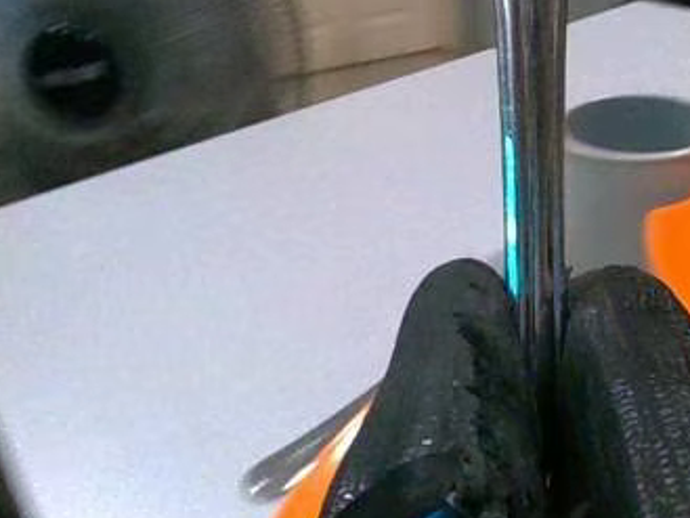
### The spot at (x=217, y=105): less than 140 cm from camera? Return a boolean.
True

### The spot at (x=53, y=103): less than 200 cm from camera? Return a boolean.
True

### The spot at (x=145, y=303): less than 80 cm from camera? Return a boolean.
True

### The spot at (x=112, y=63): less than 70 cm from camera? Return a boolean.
False

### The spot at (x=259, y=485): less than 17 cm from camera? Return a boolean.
False

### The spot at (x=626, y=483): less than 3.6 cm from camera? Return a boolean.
False

